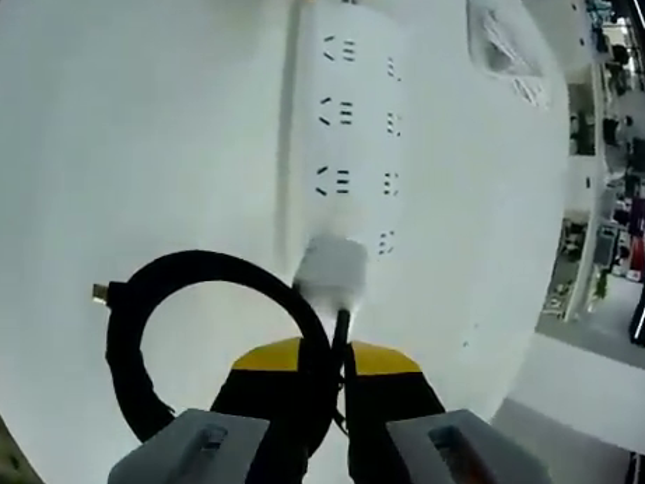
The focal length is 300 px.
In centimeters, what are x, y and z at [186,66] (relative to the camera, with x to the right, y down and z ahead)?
(-8.5, -10.5, 14.5)

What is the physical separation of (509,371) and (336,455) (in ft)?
2.29

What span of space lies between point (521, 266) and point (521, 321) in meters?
0.22

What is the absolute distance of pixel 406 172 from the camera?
0.851ft

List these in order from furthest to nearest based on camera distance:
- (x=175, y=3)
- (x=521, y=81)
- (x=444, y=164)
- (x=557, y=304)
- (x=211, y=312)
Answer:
(x=557, y=304), (x=521, y=81), (x=444, y=164), (x=211, y=312), (x=175, y=3)

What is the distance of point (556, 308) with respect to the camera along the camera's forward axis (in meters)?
2.20

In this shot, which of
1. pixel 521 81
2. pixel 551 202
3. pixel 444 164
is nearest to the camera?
pixel 444 164

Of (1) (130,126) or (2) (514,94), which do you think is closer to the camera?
(1) (130,126)

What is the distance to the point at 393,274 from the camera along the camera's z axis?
0.28 metres

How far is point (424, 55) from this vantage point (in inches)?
9.77

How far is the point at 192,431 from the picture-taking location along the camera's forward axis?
0.06 meters

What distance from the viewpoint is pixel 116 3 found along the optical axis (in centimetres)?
10.4

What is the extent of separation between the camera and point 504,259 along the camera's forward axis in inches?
17.41

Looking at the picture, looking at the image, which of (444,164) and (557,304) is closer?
(444,164)

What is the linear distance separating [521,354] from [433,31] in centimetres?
95.2

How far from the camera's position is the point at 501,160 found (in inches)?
14.54

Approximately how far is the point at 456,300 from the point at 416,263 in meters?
0.12

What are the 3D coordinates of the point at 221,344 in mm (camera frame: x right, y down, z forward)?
(-75, 78, 206)

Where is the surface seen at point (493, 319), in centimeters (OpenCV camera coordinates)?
(32.0, 15.4, 48.3)

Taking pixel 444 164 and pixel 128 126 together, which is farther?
pixel 444 164

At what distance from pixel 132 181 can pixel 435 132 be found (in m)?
0.27

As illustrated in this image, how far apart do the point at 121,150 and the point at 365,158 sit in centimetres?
17.0

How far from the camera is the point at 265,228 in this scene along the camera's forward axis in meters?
0.20
